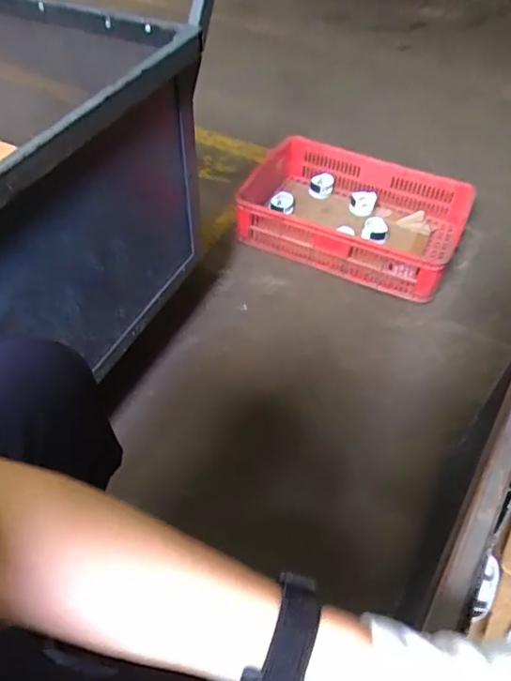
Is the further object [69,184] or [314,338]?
[314,338]

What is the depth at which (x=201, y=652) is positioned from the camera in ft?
0.93

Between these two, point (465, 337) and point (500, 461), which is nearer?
point (500, 461)

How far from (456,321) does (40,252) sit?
106.8cm

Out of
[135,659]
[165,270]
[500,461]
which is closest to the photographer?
[135,659]

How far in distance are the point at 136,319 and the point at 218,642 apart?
84.7 cm

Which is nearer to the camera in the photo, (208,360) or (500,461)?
(500,461)

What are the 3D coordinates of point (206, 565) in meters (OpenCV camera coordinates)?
(-0.026, 0.119, 0.286)

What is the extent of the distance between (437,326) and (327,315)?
288 millimetres

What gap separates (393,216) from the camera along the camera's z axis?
68.67 inches

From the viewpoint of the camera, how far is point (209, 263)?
5.233 ft

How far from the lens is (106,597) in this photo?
0.28 metres

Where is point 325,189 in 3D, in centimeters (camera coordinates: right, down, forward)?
(23.1, -49.8, 178.6)

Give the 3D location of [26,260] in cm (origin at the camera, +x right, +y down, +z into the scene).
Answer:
(-31.2, -11.0, 73.9)

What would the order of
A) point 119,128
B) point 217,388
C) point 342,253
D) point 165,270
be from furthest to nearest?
point 342,253 > point 217,388 > point 165,270 > point 119,128

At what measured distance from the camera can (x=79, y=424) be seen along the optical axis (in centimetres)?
64.2

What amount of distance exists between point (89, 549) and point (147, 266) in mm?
834

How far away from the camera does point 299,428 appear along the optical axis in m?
1.27

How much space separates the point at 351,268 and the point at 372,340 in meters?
0.23

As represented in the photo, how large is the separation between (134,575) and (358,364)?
1.13 metres

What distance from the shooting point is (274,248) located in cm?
157.7

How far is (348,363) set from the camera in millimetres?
1363

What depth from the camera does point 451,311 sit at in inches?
57.03
